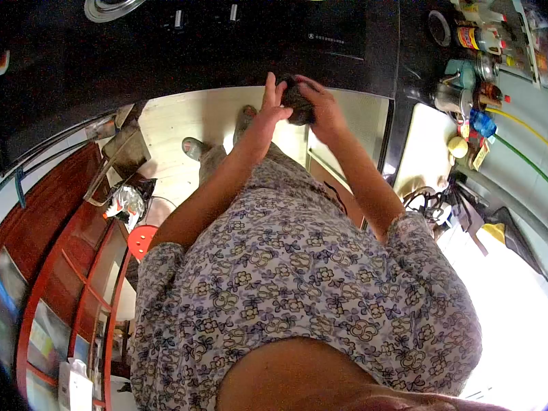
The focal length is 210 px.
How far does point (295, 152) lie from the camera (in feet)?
4.772

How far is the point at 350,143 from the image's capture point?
0.322 m

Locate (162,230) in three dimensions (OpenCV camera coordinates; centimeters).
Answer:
(-16.3, 3.6, 27.2)

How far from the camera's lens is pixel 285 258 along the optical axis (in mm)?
207

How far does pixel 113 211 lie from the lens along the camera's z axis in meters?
0.937

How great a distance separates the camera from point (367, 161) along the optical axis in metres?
0.328

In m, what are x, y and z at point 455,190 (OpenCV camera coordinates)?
(0.849, -0.076, 0.712)

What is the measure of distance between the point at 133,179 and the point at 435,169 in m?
1.428

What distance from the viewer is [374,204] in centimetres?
33.9

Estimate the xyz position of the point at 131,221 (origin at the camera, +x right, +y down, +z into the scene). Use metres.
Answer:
(-0.824, 0.085, 1.011)

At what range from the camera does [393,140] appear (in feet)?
1.771

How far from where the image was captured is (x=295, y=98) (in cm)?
33.7

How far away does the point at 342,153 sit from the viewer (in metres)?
0.340
